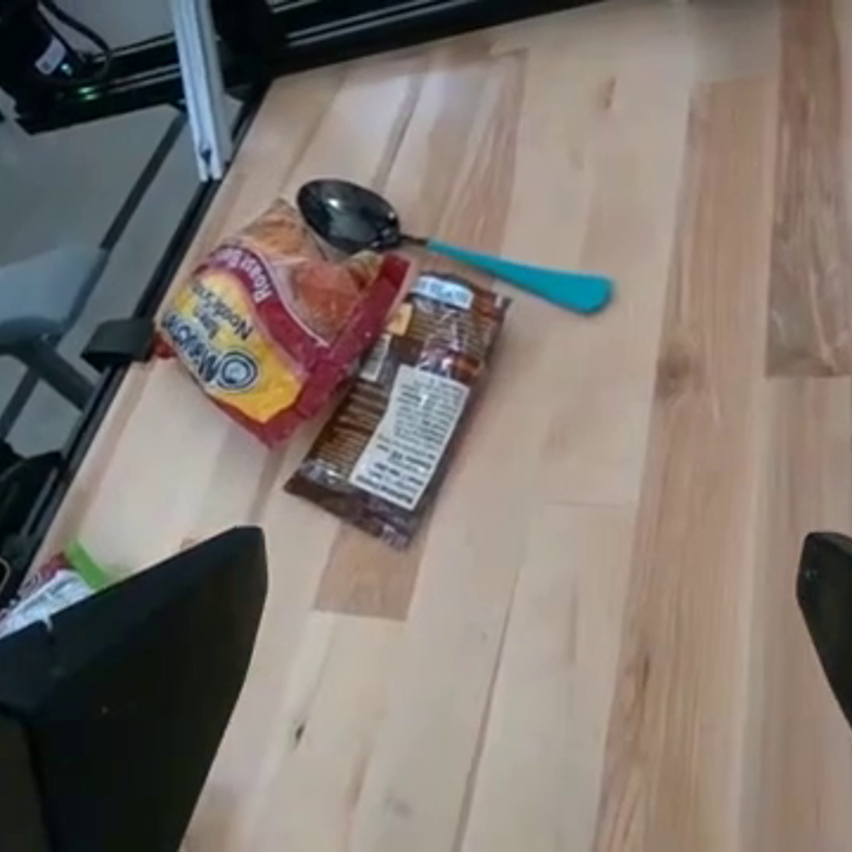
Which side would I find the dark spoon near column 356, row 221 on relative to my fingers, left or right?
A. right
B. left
B.

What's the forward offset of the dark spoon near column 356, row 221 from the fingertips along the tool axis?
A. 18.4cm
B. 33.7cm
B.

